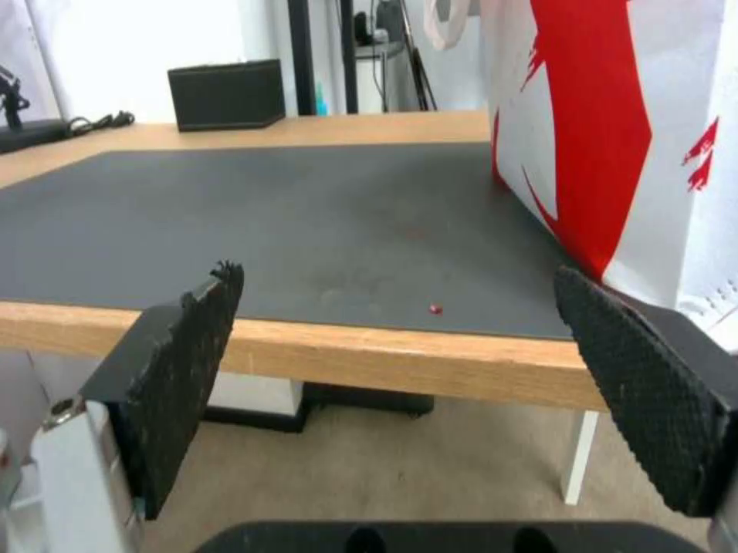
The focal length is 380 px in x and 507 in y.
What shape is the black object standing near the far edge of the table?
Rectangular, like a box
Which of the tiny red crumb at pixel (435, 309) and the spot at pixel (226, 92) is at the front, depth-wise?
The tiny red crumb
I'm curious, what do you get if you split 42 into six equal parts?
Each part would be 7.
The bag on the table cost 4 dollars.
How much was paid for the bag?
The bag cost 4 dollars.
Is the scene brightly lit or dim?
Brightly lit
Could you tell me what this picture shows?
A gripper with two dark, worn fingers faces a wood-edged table with a dark grey surface, holding a red and white bag, a black box-shaped object and a tiny red bit.
